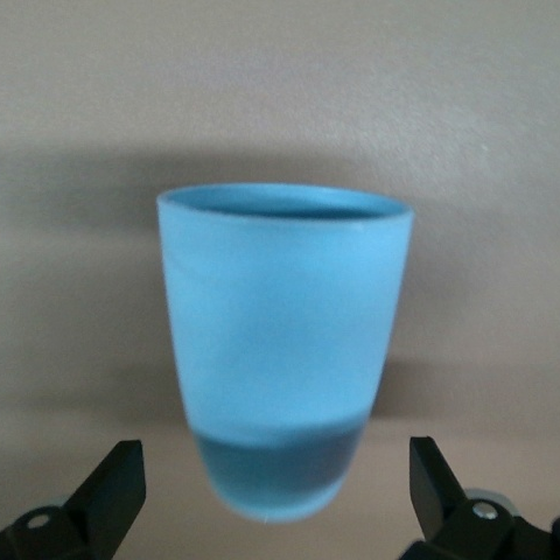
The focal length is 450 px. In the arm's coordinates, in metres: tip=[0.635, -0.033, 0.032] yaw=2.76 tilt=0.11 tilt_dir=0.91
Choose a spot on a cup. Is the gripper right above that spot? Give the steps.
Cup: at (282, 356)
Spot straight below the gripper: (277, 446)
Gap right in the image ≈ 0.005 m
Gap up in the image ≈ 0.049 m
Image right, in the arm's axes = (cos(yaw), sin(yaw)) = (cos(2.76), sin(2.76)) = (-0.928, 0.372)
Image up, in the arm's axes = (-sin(yaw), cos(yaw)) = (-0.372, -0.928)
Move = gap right × image right + gap up × image up = 0.005 × (-0.928, 0.372) + 0.049 × (-0.372, -0.928) = (-0.023, -0.044) m
Target = tip + move = (0.635, -0.033) + (-0.023, -0.044) = (0.612, -0.077) m
Length of the move = √((-0.023)² + (-0.044)²) = 0.050 m
Lined up (within 0.02 m)? 0.050 ≥ 0.02, so no
